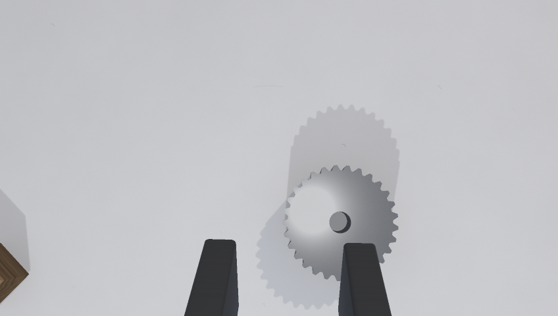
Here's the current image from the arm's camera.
Depth check: which is nearer the camera, the spot at <154, 3> or the gear near <330, 199>? gear near <330, 199>
How far is the gear near <330, 199> away from the spot at <510, 271>, in centimetres? Number only. 9.3
Estimate the camera's range to the spot at <62, 169>. In centimetres, please. Number only. 23.5
